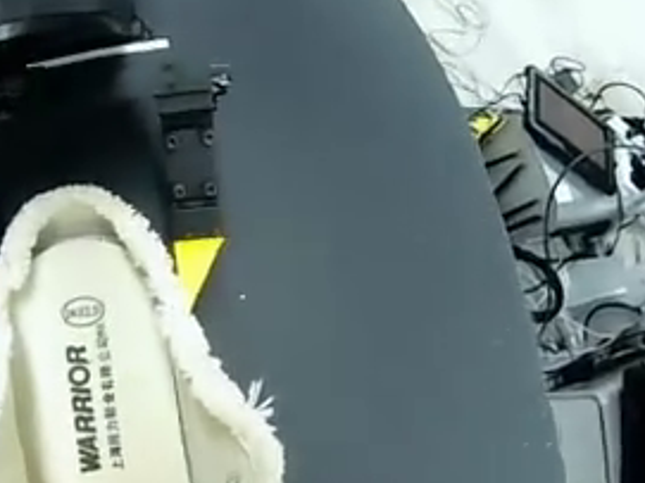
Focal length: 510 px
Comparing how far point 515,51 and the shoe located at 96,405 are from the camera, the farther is point 515,51.
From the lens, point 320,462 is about 8.4 inches away.
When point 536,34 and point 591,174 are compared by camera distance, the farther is point 536,34.
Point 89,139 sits 9.0 inches from the camera.
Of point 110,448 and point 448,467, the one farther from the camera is point 448,467.
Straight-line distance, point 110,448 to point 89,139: 6.0 inches.
